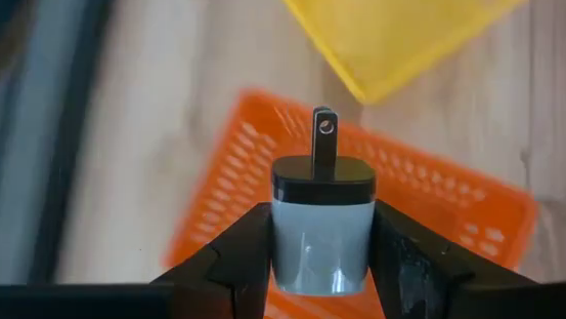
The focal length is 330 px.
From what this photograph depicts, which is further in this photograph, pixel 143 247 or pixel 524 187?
pixel 143 247

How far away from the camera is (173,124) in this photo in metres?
0.258

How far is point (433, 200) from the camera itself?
19.3cm

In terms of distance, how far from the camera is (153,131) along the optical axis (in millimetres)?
262

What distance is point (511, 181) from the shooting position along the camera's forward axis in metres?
0.189

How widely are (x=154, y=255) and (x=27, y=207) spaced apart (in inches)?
4.44

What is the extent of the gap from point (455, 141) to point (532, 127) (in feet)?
0.140

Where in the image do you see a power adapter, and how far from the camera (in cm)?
(321,229), 8.6 cm

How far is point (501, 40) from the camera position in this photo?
7.93 inches

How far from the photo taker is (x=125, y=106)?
0.273 metres

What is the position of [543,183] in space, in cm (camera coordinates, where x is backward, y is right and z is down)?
(-18.4, 14.9, 1.3)

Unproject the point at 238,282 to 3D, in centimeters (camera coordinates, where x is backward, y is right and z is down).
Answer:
(-6.1, -0.8, 2.2)

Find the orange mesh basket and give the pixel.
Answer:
(442, 191)

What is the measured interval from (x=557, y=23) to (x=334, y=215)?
21.1 centimetres

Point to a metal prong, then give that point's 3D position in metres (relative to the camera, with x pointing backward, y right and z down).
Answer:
[324, 137], at (-0.095, 0.012, -0.006)

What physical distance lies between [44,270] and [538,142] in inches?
14.02

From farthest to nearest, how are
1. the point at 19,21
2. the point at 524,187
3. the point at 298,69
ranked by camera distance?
the point at 19,21, the point at 298,69, the point at 524,187

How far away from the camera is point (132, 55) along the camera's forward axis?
279mm

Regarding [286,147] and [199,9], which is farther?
[199,9]

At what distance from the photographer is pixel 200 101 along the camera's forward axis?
0.835 feet
